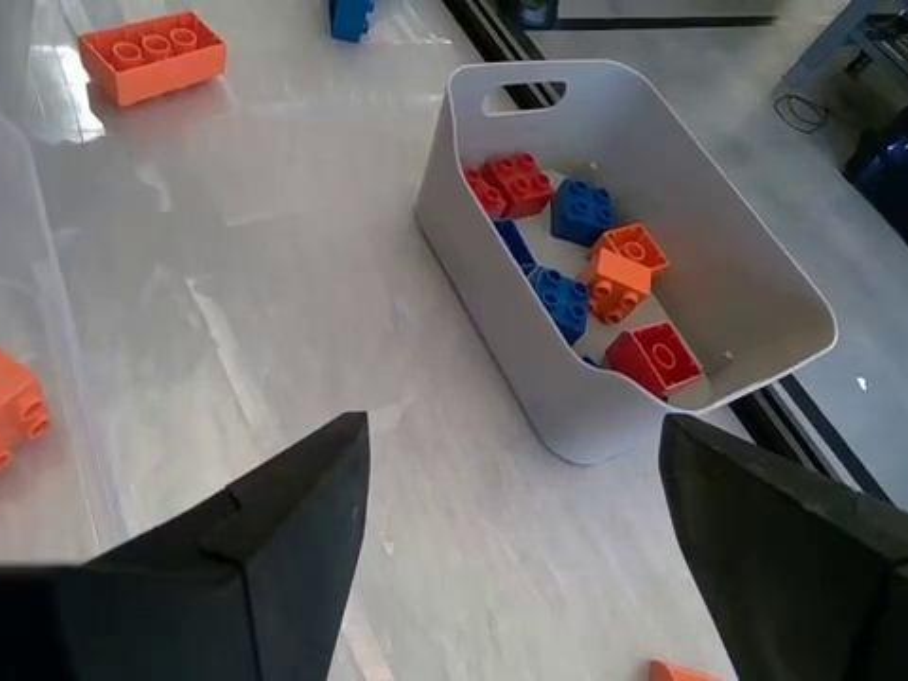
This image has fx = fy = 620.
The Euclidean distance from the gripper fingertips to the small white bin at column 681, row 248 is 280 mm.
